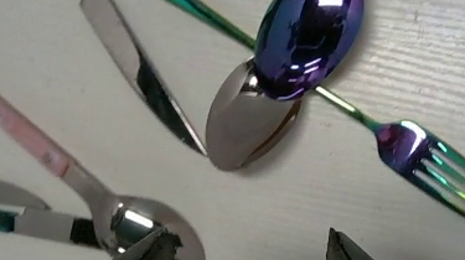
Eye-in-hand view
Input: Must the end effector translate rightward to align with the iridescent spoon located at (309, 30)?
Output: yes
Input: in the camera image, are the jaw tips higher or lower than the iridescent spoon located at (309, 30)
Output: lower
